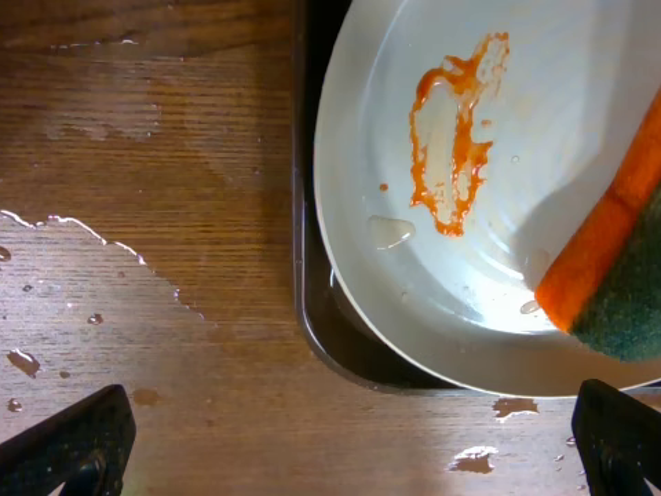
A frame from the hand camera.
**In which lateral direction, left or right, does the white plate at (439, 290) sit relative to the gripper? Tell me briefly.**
For alignment with the white plate at (439, 290), the direction of travel is right.

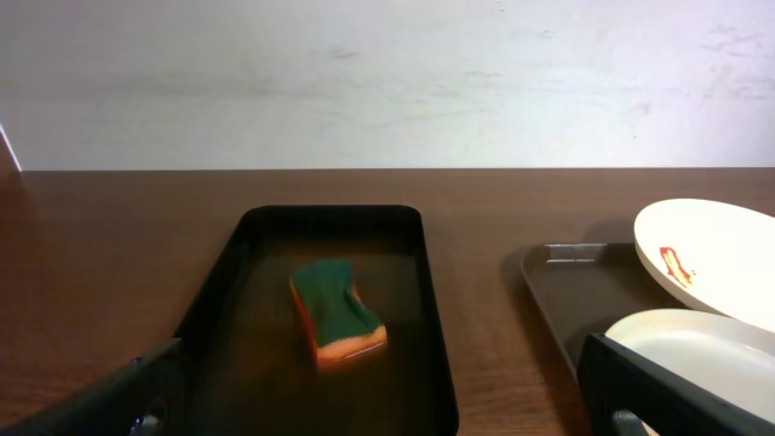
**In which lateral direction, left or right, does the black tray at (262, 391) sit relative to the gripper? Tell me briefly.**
For alignment with the black tray at (262, 391), the direction of travel is left.

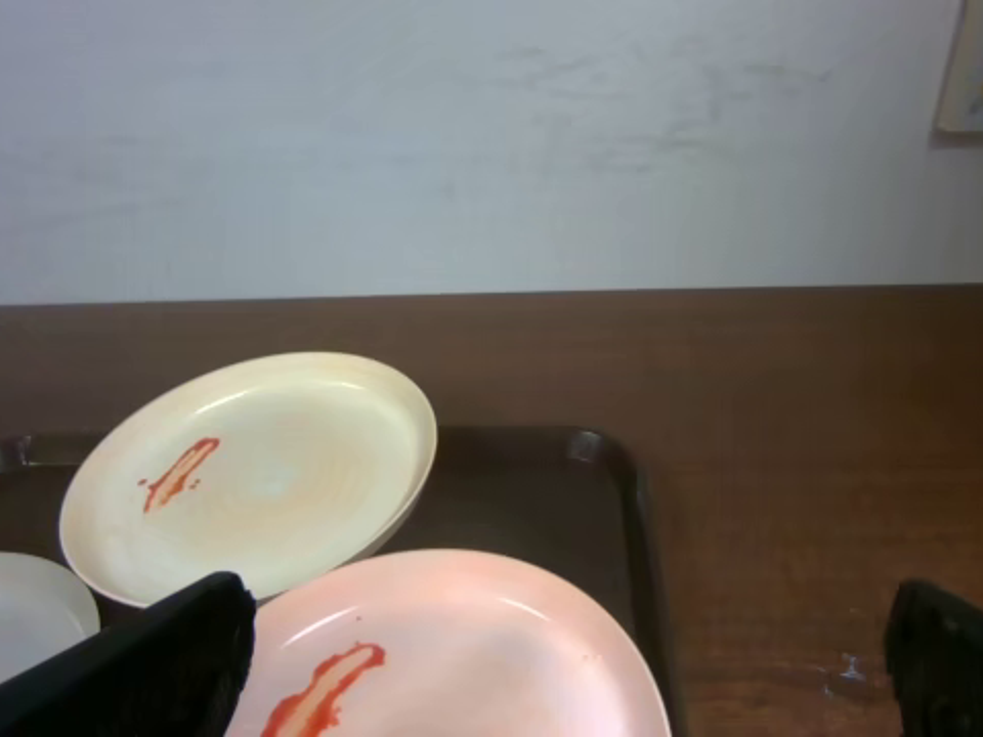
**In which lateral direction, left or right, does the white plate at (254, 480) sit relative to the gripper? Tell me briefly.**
For alignment with the white plate at (254, 480), the direction of travel is left.

